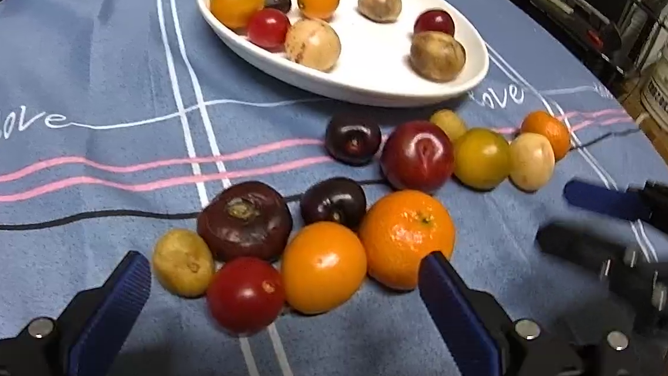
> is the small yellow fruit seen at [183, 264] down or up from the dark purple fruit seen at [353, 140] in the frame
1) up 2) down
2
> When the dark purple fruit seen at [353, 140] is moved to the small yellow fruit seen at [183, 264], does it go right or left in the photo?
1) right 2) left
2
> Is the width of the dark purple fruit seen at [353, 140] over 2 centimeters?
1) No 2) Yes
2
